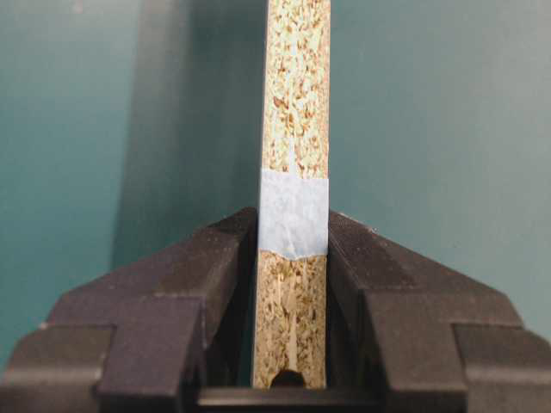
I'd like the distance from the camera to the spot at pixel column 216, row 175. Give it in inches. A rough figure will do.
Roughly 6 in from the viewpoint.
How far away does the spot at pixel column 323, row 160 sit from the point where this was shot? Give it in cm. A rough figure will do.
The camera is 10 cm from the spot at pixel column 323, row 160.
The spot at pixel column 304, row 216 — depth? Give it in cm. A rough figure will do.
Somewhere near 11 cm.
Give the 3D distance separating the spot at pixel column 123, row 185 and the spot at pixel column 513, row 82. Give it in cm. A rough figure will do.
Best guess: 11 cm.
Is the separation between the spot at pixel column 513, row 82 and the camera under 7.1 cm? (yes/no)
No.
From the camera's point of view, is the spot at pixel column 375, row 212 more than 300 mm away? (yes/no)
No.
